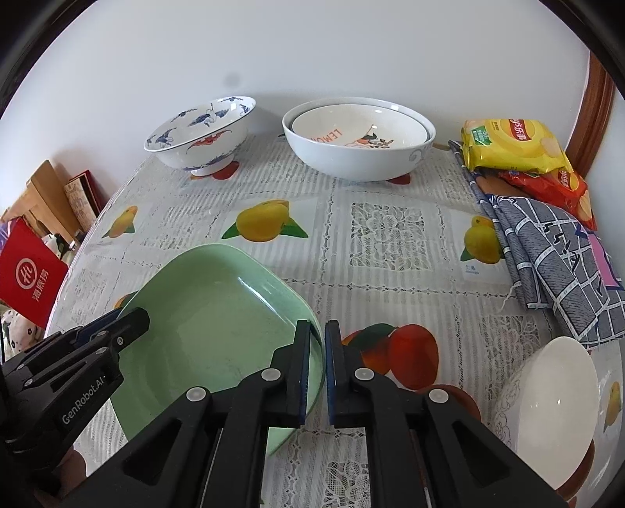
- estimated depth of the spot at <222, 339>: 15 centimeters
- the light green plate located at <211, 324> camera depth: 16 centimeters
- measured depth of the spot at <141, 366>: 13 centimeters
- 3D distance between the spot at <413, 245> and the spot at <319, 463>: 21 centimeters
